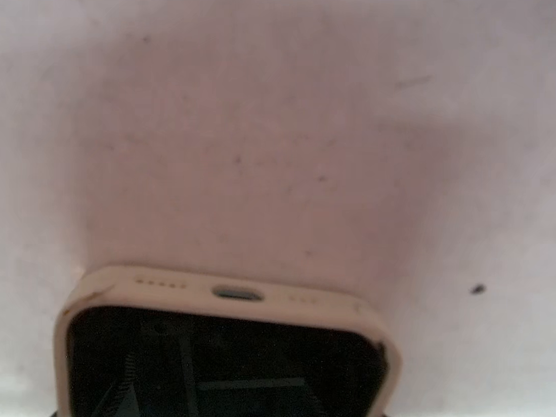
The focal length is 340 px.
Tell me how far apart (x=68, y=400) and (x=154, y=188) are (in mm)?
49

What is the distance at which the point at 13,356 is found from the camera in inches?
2.87

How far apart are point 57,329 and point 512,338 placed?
0.105 meters

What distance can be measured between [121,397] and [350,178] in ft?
0.218

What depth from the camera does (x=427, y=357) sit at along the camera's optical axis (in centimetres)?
9.2

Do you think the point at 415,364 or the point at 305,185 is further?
the point at 415,364

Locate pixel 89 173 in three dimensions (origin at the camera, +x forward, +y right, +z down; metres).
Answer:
(0.062, -0.037, -0.007)

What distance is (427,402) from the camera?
9.8 centimetres

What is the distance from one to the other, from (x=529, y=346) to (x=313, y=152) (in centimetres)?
7.3

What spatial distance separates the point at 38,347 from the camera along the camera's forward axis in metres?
0.073

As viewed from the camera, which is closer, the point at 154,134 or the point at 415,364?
the point at 154,134

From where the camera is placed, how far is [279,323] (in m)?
0.070

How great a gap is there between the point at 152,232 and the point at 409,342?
6.7 centimetres

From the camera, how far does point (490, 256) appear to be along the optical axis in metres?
0.083

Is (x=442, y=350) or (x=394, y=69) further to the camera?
(x=442, y=350)

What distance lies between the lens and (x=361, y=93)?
6.6cm

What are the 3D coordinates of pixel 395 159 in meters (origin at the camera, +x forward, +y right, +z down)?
(0.071, 0.021, -0.008)

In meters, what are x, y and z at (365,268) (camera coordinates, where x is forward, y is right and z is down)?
(0.080, 0.018, 0.013)

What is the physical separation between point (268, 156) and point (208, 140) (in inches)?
0.46

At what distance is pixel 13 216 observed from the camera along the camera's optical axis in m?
0.061

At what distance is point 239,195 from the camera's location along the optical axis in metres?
0.069
